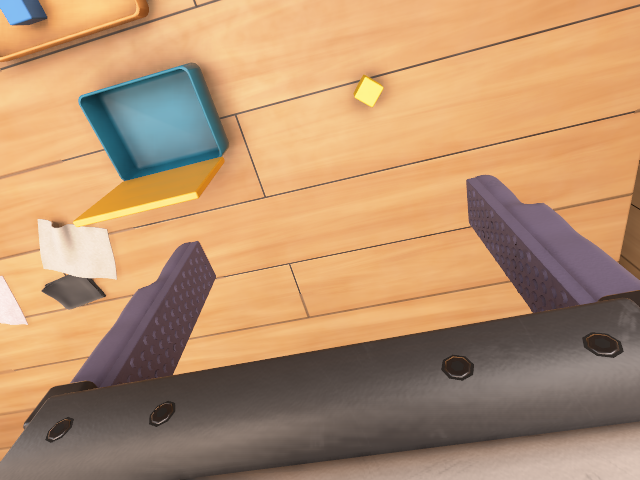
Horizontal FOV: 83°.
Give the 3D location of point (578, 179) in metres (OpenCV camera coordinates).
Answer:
(0.359, -0.084, 0.505)

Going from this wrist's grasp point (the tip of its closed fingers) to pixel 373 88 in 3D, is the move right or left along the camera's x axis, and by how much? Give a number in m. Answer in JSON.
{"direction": "right", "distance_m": 0.058}

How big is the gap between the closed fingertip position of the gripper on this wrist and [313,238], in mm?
409

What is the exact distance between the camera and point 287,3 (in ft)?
1.327

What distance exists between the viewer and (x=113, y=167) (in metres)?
0.507

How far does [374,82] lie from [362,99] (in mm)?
23

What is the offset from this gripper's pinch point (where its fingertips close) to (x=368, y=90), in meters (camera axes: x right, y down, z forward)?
(0.052, -0.171, 0.273)

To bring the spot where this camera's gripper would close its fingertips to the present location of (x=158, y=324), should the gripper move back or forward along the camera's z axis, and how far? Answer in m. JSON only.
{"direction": "back", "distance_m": 0.036}

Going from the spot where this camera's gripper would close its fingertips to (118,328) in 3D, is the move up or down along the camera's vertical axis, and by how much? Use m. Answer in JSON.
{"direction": "down", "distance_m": 0.031}

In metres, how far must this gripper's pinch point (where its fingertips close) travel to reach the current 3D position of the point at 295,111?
0.352

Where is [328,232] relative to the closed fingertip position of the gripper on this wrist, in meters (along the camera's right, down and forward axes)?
(0.008, -0.008, 0.403)

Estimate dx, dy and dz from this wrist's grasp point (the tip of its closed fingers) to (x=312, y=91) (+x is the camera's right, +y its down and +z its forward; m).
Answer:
(-0.014, -0.181, 0.299)

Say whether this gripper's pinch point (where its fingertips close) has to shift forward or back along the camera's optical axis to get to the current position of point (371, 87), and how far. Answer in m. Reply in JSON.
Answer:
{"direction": "forward", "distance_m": 0.271}

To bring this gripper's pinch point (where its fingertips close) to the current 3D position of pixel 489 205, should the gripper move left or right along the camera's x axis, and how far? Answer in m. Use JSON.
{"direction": "right", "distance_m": 0.051}

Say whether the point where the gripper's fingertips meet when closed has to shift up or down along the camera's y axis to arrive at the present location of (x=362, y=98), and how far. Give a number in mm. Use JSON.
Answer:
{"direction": "up", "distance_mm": 164}

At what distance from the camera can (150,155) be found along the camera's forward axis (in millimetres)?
494

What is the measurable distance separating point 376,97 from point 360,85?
0.077ft

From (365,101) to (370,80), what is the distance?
2.3 centimetres

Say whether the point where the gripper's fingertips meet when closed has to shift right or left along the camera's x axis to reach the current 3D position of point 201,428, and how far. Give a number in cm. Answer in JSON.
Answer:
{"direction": "left", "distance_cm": 2.4}

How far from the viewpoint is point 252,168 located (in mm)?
505
